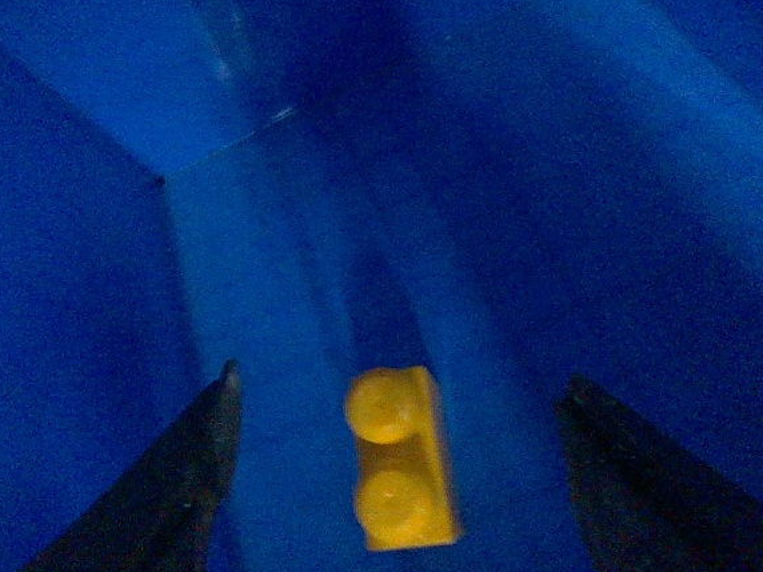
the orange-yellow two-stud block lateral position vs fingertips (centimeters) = 0.9 to the right
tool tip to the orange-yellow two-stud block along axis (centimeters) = 6.1
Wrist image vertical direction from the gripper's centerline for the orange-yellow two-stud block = down
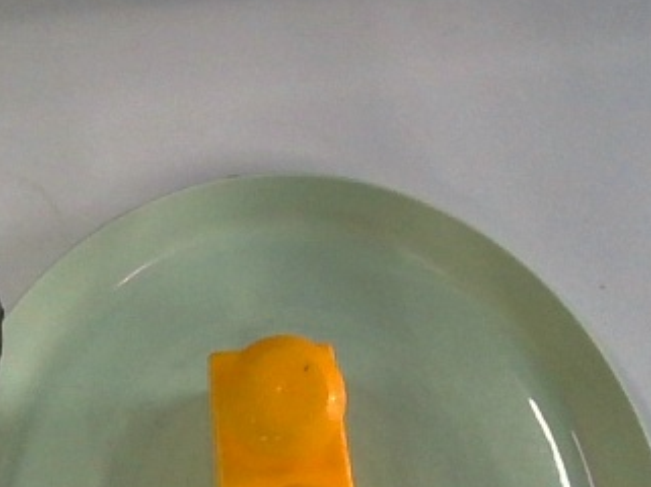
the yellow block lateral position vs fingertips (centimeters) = 0.3 to the left
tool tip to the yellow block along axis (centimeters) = 3.5
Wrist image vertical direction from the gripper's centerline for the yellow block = down
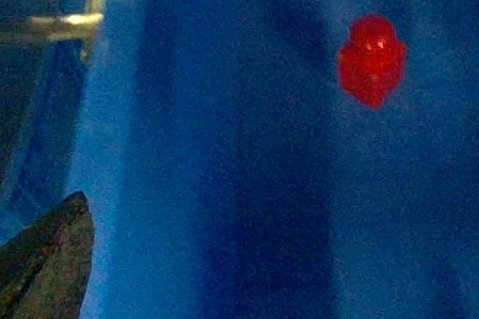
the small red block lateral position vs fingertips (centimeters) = 3.9 to the right
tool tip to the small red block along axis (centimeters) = 23.7
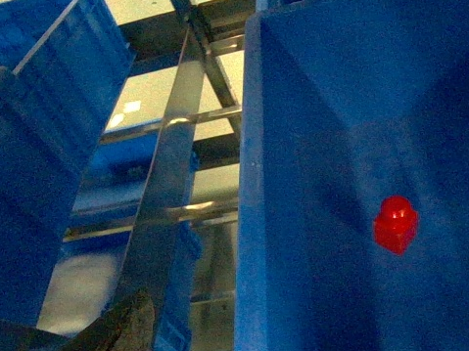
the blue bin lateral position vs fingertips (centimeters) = 2.6 to the left
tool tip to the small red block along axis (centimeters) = 23.7
